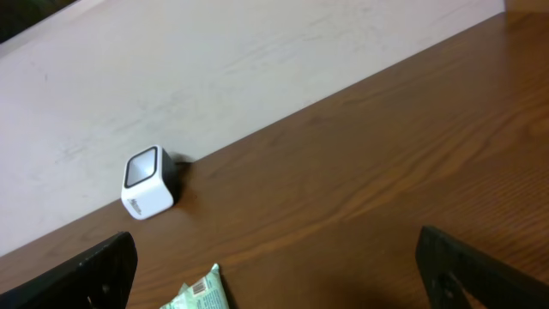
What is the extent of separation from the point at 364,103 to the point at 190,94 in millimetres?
337

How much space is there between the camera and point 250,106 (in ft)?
1.91

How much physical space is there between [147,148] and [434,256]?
1.992 feet

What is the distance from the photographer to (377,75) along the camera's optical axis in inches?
22.70

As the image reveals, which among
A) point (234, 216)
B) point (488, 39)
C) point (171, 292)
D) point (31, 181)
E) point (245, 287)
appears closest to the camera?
point (245, 287)

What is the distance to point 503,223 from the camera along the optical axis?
0.24 metres

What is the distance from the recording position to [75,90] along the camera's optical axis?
0.53m

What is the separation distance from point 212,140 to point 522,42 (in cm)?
57.5

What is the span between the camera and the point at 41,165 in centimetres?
59.3

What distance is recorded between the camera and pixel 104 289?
0.250 feet

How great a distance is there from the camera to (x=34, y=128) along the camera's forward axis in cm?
55.5

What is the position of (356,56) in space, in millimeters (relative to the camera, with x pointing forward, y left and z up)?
(554, -168, 194)

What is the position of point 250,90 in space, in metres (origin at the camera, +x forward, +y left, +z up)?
(0.565, 0.045, 0.127)

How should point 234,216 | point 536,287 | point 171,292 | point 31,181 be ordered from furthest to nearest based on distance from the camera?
point 31,181, point 234,216, point 171,292, point 536,287

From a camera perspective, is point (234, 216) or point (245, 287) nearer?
point (245, 287)

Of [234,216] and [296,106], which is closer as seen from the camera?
[234,216]

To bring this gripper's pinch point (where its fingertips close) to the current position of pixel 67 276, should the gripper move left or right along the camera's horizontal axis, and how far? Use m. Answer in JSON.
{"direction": "left", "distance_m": 0.049}

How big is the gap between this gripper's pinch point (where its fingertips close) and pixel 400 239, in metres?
0.22

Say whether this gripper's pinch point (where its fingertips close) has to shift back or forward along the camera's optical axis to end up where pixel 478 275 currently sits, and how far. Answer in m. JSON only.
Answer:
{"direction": "back", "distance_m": 0.027}

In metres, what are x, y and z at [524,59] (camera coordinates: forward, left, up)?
(0.404, -0.370, 0.137)

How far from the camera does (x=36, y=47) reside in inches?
19.33

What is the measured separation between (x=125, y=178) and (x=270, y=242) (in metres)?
0.33

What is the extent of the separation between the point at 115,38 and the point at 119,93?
0.10 meters

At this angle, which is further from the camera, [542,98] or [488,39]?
[488,39]

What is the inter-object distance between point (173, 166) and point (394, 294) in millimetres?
477

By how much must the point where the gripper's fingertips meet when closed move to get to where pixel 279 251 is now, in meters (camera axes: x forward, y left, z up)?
(0.226, -0.008, -0.079)

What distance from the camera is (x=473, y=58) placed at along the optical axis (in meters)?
0.46
